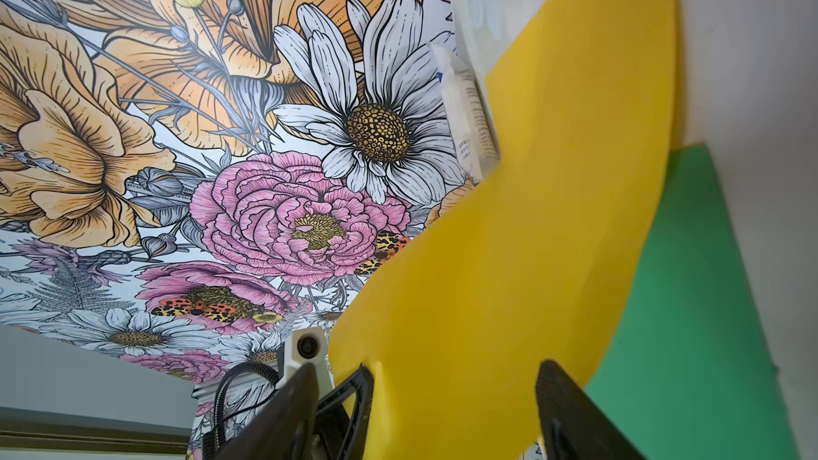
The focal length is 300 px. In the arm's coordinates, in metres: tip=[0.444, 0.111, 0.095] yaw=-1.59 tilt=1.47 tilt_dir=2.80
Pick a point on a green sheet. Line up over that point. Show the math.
Green sheet: at (684, 385)
Where the gripper would land: (718, 287)
Error right in the image: about 0.047 m, ignoring height (the point only appears left of the landing spot because of the viewpoint)
Error up in the image: about -0.022 m
Image right, in the arm's axes = (cos(yaw), sin(yaw)) = (cos(-1.59), sin(-1.59)) = (-0.019, -1.000)
Image up, in the arm's axes = (-sin(yaw), cos(yaw)) = (1.000, -0.019)
Move = error right * image right + error up * image up = 0.047 * (-0.019, -1.000) + (-0.022) * (1.000, -0.019) = (-0.023, -0.047) m
New position = tip + move = (0.444, 0.111) + (-0.023, -0.047) = (0.421, 0.064) m
Length of the move = sqrt((-0.023)^2 + (-0.047)^2) = 0.052 m
Lined up to begin with (within 0.02 m)? 0.052 >= 0.02, so no
